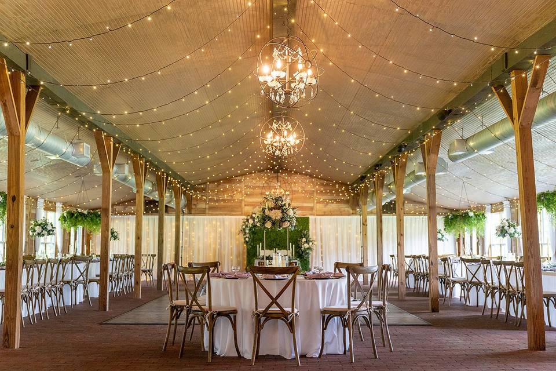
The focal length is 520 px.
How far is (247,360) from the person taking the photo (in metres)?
5.79

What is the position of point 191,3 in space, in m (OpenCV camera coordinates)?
(-1.15, -2.44, 6.92)

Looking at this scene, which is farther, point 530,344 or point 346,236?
point 346,236

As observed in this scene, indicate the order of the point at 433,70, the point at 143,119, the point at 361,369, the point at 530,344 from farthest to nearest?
the point at 143,119 → the point at 433,70 → the point at 530,344 → the point at 361,369

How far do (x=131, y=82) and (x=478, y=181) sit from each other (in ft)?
35.7

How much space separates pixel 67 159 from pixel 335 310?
21.8 ft

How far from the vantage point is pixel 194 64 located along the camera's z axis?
8.77m

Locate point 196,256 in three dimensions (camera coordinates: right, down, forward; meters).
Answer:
(-3.19, 2.78, 20.23)

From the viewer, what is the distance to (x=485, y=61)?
7254 millimetres

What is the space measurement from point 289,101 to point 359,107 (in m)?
4.38

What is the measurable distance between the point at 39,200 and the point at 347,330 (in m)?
13.8

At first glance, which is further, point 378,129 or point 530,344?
point 378,129

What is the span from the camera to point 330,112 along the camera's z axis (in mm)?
11836

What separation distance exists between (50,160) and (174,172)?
4432 mm

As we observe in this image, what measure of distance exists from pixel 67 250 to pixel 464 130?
15.2 m

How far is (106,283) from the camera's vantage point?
10047 mm

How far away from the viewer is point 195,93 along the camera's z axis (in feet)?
33.0

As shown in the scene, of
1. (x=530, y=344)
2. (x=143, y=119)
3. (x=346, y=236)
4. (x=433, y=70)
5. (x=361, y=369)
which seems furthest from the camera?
(x=346, y=236)

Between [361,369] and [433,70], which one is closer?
[361,369]

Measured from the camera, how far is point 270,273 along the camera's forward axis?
565 centimetres

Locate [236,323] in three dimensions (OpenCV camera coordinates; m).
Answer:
(-0.49, 1.60, 6.01)

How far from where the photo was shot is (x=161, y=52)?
791 cm

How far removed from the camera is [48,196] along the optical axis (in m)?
17.2
